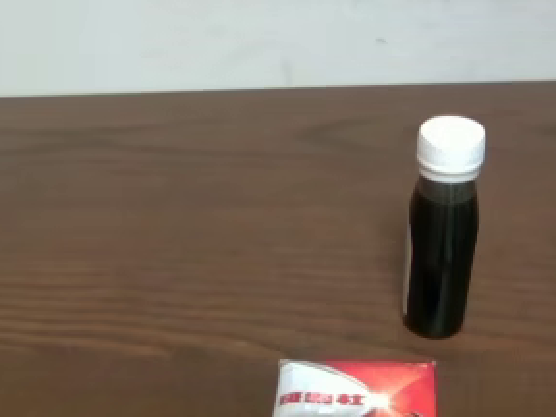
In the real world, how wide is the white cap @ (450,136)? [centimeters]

2.9 cm

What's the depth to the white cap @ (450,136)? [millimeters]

280 mm

